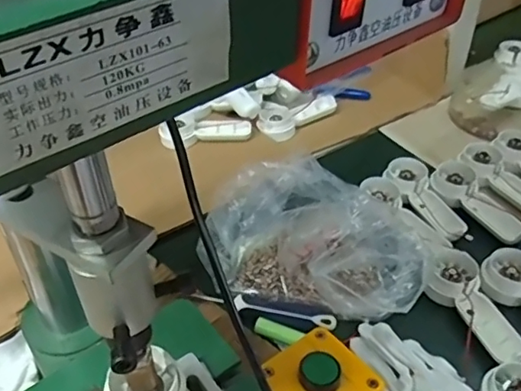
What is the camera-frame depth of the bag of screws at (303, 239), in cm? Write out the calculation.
Edges: (209, 213), (428, 269)
True size across the line of sight ≈ 21.2 cm
Size in the image = √((428 - 209)² + (269 - 213)²) = 226 px
Focal length ≈ 550 px
Depth = focal length · true size / size in the image = 550 · 21.2 / 226 = 51.6 cm
